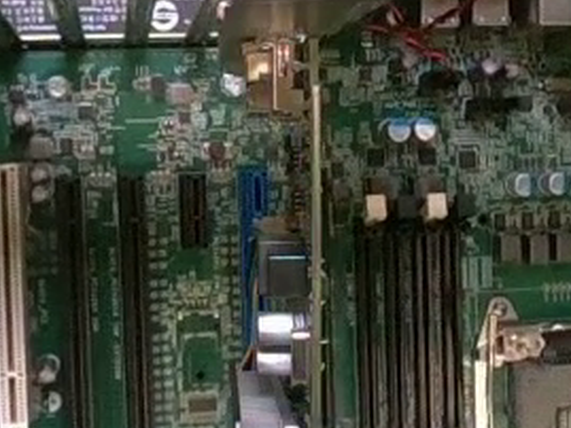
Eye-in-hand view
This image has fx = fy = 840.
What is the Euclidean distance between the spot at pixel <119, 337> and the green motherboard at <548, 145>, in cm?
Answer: Approx. 16.7 centimeters
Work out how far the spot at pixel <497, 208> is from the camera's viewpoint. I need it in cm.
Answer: Approx. 30.6 centimeters
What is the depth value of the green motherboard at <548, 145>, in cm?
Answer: Approx. 30.9 centimeters
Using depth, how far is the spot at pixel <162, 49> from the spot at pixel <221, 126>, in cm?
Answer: Approx. 3.3 centimeters
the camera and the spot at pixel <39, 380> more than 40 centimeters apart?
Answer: No
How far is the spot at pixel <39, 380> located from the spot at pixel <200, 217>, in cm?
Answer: Approx. 7.4 centimeters
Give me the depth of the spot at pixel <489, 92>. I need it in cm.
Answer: Approx. 30.3 centimeters
